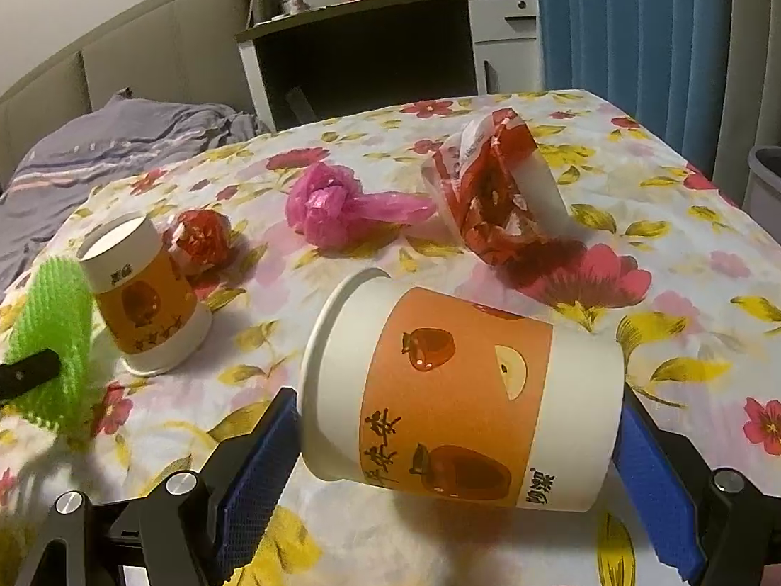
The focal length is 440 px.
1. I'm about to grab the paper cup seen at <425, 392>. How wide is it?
0.053 meters
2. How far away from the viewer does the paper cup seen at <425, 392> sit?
0.103 meters
